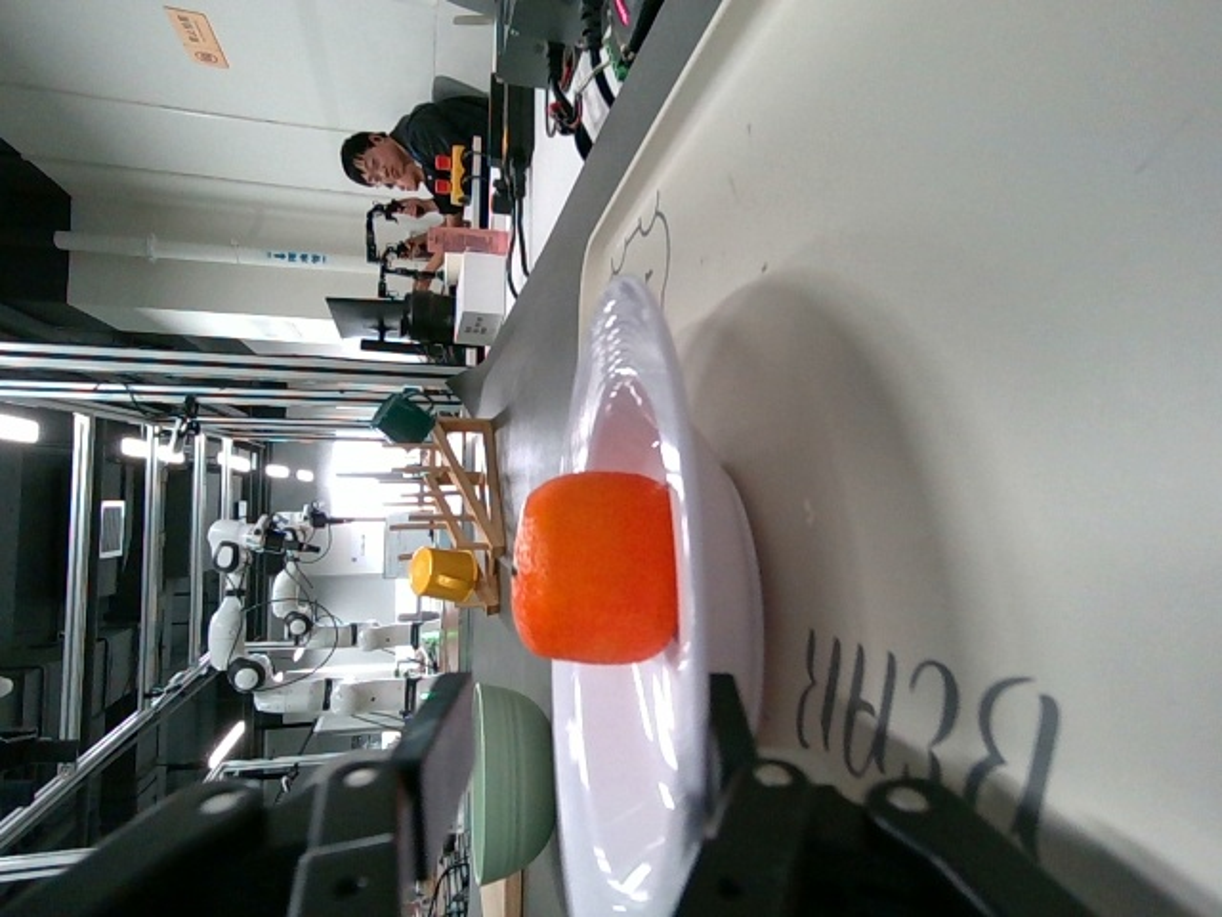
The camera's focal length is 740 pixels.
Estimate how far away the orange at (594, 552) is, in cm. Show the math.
Physical span ≈ 6.1 cm
Edge pixels: (594, 472), (594, 661)
Span in the image = 661 − 472 = 189 px
Distance from the camera = focal length × physical span / span in the image = 740 × 6.1 / 189 = 23.9 cm
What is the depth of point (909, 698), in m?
0.14
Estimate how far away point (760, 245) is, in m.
0.21
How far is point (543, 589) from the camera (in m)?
0.23
